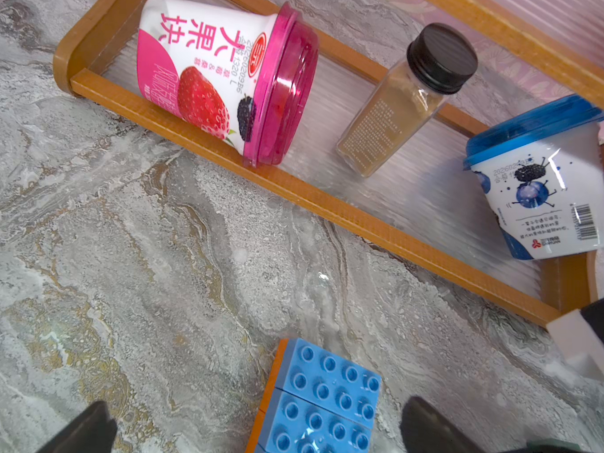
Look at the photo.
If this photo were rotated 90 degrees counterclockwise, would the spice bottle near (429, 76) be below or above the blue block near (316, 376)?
above
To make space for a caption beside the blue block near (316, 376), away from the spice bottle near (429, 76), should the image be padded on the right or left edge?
left
